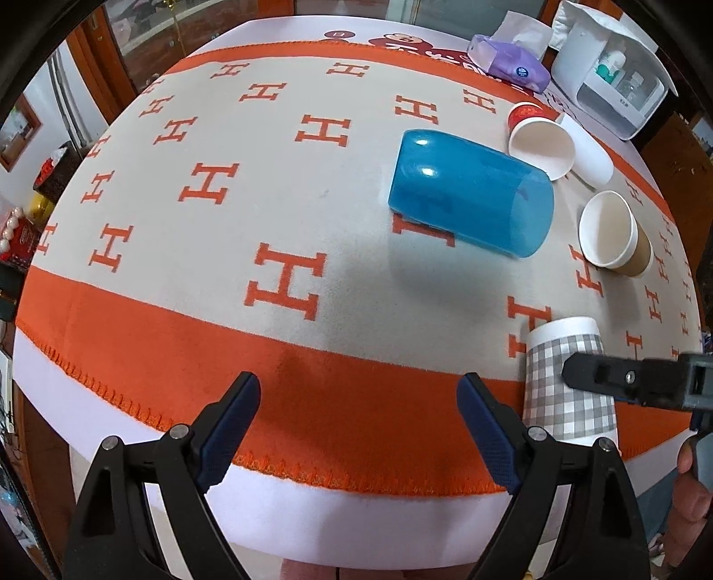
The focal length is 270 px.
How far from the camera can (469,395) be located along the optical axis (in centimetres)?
9.8

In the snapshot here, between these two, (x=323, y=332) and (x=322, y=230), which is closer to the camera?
(x=323, y=332)

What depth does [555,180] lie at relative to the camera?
225 millimetres

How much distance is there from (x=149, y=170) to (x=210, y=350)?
19.9cm

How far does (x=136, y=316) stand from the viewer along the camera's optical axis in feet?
0.49

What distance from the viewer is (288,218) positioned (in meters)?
0.18

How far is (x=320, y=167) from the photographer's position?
0.643 ft

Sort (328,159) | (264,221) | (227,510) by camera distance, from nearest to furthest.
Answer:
(227,510), (264,221), (328,159)

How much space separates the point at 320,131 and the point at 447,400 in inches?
9.29

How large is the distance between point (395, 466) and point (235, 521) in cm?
10.7

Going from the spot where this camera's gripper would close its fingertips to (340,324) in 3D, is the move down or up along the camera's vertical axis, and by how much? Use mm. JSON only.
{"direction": "up", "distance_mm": 22}

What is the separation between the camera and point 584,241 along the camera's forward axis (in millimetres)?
196

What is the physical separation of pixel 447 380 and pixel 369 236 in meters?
0.10

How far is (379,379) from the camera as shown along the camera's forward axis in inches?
6.00

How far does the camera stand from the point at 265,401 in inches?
5.64

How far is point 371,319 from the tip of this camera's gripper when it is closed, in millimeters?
42

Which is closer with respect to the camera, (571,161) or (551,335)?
(551,335)

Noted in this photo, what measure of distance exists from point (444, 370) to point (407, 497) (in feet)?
0.27

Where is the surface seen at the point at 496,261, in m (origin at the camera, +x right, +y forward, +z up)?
(0.105, 0.183, 0.030)

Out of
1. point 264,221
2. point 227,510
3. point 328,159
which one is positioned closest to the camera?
point 227,510

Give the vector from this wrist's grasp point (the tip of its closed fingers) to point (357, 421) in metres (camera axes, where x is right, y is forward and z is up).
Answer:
(0.001, 0.014, -0.032)

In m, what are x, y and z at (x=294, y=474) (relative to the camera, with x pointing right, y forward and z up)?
(-0.034, 0.131, -0.098)

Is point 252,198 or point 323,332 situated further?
point 252,198

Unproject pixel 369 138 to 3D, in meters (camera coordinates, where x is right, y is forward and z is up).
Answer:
(0.013, 0.211, 0.144)

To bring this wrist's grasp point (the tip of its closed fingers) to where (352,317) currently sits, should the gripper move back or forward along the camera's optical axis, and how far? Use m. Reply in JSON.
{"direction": "forward", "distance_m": 0.032}

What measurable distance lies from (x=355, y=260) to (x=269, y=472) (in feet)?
0.46

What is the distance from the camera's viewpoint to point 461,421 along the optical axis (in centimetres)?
14.7
